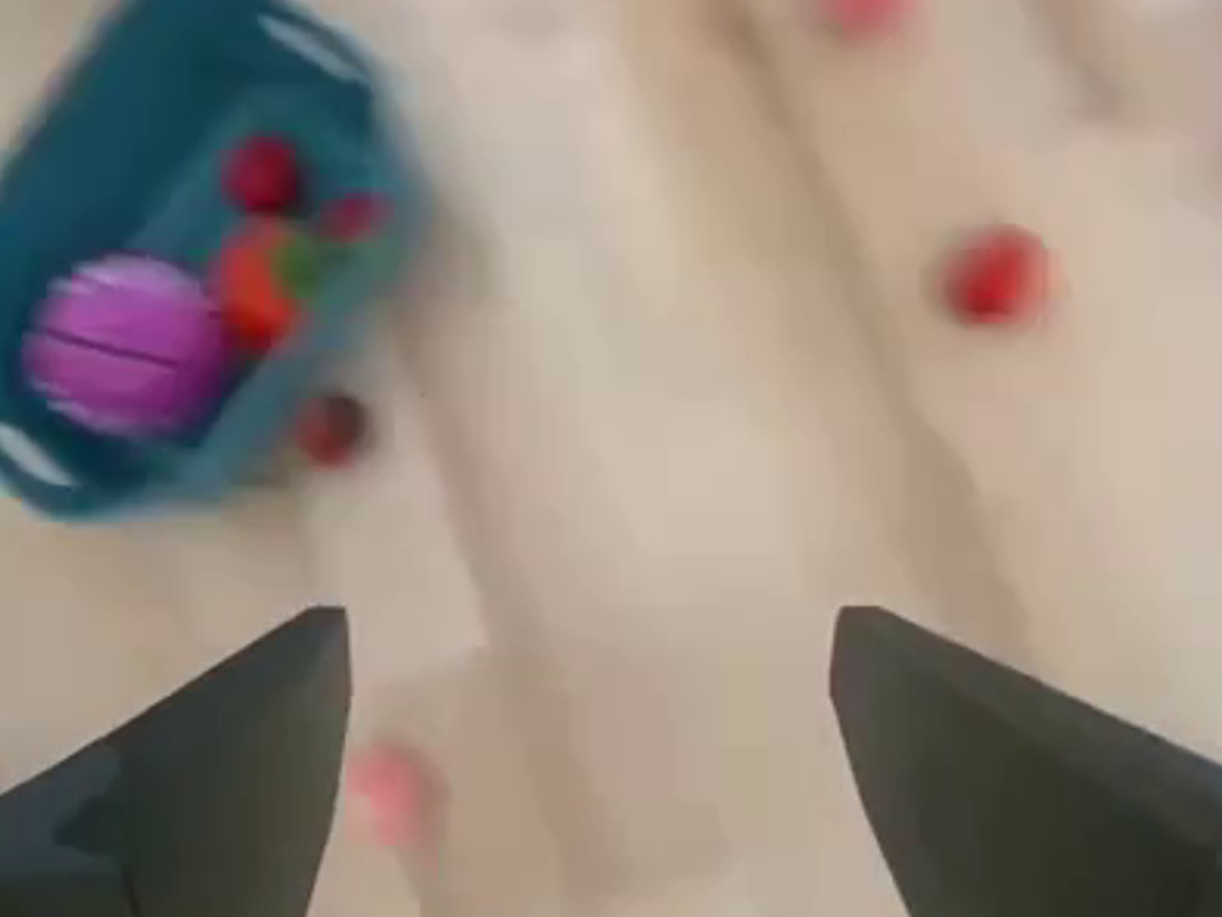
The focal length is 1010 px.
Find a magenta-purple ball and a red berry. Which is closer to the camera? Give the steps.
Magenta-purple ball: pixel (122, 349), depth ≈ 29.6 cm
Red berry: pixel (999, 271), depth ≈ 26.7 cm
Comparison: 26.7 < 29.6
Closer to the camera: red berry
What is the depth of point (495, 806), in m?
0.297
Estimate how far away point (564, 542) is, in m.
0.302
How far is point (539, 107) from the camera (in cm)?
32.2
